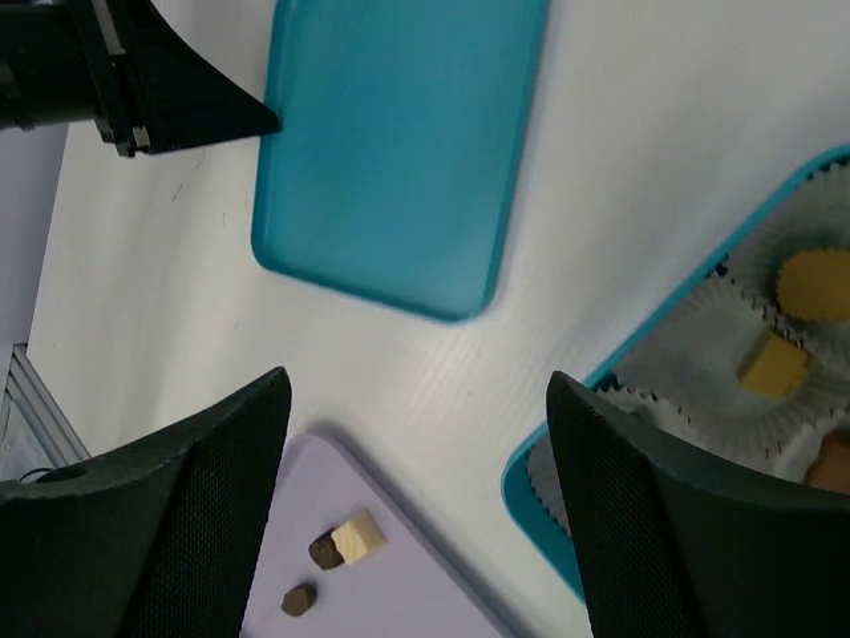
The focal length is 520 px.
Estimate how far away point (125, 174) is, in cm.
45.8
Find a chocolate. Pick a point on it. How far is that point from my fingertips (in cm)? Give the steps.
Where the fingertips would meet: at (417, 381), depth ≈ 14.9 cm
Chocolate: at (326, 554), depth ≈ 33.5 cm
Forward = object depth − fingertip depth = 33.5 − 14.9 = 18.6 cm
Right of the fingertips ≈ -6.2 cm
Down from the fingertips ≈ 13.5 cm
Straight-line distance = √(forward² + right² + down²) = √(18.6² + (-6.2)² + 13.5²) = 23.8 cm
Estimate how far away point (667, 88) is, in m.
0.22
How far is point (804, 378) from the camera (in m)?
0.19
